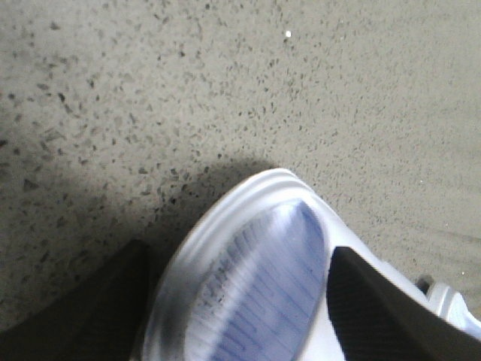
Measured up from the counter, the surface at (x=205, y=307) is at 2 cm.
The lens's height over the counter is 11 cm.
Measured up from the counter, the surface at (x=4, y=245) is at 0 cm.
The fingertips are 3 cm off the counter.
